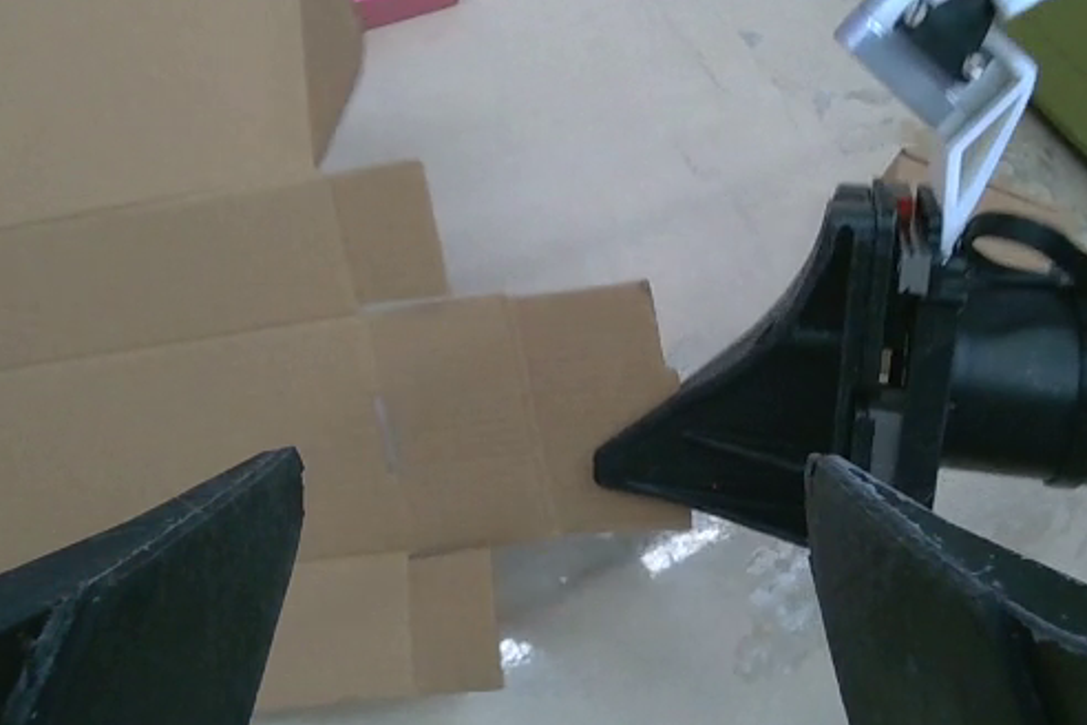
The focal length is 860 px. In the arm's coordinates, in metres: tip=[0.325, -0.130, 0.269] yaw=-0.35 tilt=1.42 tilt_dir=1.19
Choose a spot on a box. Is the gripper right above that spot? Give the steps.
Box: pixel (133, 297)
Going straight down, the gripper lands at: (490, 671)
Gap right in the image ≈ -0.127 m
Gap up in the image ≈ 0.102 m
Image right, in the arm's axes = (cos(yaw), sin(yaw)) = (cos(-0.35), sin(-0.35)) = (0.939, -0.343)
Image up, in the arm's axes = (-sin(yaw), cos(yaw)) = (0.343, 0.939)
Move = gap right · image right + gap up · image up = -0.127 · (0.939, -0.343) + 0.102 · (0.343, 0.939) = (-0.084, 0.139) m
New position = tip + move = (0.325, -0.130) + (-0.084, 0.139) = (0.241, 0.009) m
Distance to move = √((-0.084)² + 0.139²) = 0.162 m
Lined up (within 0.02 m)? 0.162 ≥ 0.02, so no
